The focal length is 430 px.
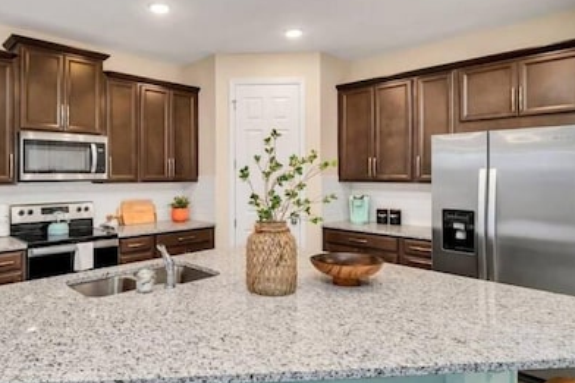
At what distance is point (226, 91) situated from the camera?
14.5 ft

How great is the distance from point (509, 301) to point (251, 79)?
328 cm

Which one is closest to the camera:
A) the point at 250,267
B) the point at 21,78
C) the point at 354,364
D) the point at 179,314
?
the point at 354,364

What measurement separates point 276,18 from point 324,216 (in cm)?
214

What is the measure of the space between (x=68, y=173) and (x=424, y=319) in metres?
3.12

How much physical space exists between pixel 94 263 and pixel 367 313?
2631mm

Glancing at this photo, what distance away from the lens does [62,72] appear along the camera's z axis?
3402mm

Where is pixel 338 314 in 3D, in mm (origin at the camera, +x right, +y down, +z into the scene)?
(173, 447, 1618)

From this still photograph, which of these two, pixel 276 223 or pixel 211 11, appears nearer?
pixel 276 223

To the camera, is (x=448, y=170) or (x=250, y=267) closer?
(x=250, y=267)

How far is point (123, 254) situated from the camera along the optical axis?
3.70 metres

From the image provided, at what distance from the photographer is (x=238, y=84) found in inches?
174

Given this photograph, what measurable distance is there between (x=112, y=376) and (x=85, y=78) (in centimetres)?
321

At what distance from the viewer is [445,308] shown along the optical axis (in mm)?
1739

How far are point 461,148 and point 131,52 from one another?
327 centimetres

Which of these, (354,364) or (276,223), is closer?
(354,364)

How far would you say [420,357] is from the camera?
1.29m

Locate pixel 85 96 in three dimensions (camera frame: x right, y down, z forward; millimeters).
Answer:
(-1814, -856, 3583)

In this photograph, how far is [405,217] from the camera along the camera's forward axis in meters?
4.63

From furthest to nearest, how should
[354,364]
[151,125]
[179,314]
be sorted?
[151,125], [179,314], [354,364]

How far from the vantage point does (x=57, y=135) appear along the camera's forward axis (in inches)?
135

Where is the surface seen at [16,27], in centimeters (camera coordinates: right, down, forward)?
(-236, -143, 338)

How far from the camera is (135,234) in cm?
377
